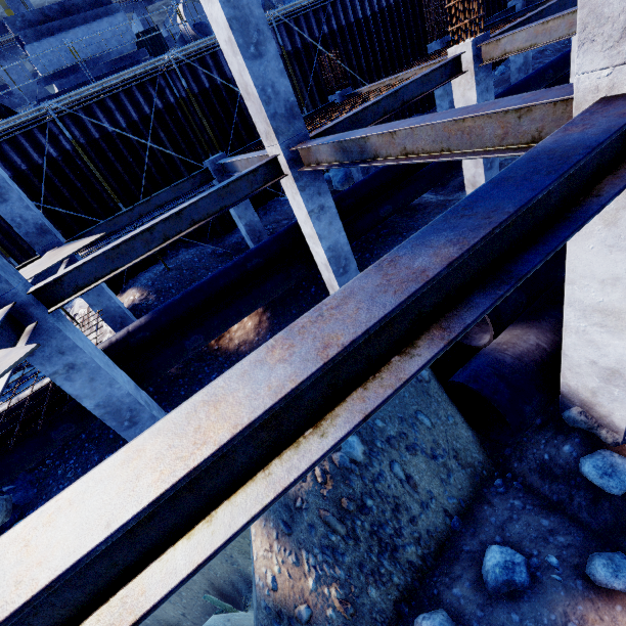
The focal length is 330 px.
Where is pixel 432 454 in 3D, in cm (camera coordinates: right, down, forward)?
(138, 165, 377)

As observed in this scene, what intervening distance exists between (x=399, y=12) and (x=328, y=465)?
2070 cm

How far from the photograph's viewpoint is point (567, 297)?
9.68 feet

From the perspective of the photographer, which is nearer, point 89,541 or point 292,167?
point 89,541

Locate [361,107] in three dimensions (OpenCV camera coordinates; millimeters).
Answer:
(939, -3956, 6346)

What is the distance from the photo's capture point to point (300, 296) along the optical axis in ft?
33.2

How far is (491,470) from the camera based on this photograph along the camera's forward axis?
4.15 metres

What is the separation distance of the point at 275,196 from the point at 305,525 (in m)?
14.8

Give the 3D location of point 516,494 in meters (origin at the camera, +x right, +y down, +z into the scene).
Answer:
(2.40, 2.15, 3.83)

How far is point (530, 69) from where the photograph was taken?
15107 mm

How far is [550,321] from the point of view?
4.03 meters

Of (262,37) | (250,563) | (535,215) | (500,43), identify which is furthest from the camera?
(500,43)

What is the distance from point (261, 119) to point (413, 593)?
22.5 ft

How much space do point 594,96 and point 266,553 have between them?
440 centimetres

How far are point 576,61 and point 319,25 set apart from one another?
1643 centimetres

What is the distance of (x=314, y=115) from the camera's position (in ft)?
35.6

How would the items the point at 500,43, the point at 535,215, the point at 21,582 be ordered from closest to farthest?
the point at 21,582 → the point at 535,215 → the point at 500,43

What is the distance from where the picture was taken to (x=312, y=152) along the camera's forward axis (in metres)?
5.47

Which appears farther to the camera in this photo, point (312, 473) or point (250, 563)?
point (250, 563)

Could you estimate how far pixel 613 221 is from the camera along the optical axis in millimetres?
2322

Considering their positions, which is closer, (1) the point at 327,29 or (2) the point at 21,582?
(2) the point at 21,582

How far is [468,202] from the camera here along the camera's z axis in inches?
63.1

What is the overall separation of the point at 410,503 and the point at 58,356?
527 cm
